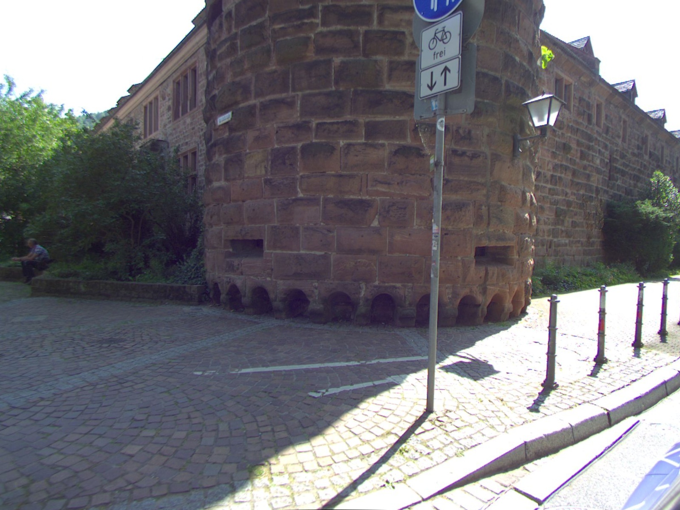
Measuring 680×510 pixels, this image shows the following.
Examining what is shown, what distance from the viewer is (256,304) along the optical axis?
7.43 m

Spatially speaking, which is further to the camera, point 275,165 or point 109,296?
point 109,296

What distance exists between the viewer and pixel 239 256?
25.4ft

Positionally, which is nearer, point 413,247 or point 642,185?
point 413,247

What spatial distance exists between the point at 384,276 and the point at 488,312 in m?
2.05

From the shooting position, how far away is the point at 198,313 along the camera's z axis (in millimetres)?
7499

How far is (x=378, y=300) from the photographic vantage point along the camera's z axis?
708 centimetres

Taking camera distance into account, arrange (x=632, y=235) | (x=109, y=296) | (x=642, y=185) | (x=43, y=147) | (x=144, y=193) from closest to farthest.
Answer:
(x=109, y=296), (x=144, y=193), (x=43, y=147), (x=632, y=235), (x=642, y=185)

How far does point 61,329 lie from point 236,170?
364cm

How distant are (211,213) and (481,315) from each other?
5304mm

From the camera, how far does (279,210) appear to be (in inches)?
274

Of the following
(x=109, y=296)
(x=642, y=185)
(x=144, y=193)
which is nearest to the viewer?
(x=109, y=296)

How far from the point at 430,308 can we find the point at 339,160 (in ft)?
9.37

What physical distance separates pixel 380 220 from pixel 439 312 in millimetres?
1777

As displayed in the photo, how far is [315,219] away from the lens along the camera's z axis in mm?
6778

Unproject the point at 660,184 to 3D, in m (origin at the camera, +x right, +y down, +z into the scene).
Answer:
(16.74, -3.55, 22.25)

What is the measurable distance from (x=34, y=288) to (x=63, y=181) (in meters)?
2.44

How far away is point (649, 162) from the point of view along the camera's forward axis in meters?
25.2

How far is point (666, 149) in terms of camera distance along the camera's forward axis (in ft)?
92.1

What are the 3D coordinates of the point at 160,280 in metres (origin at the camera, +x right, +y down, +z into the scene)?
(-3.86, 0.53, 9.05)

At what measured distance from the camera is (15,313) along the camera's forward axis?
7231 millimetres

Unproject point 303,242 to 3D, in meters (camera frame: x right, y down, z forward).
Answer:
(-0.60, -0.19, 6.84)

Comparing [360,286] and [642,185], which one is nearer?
[360,286]
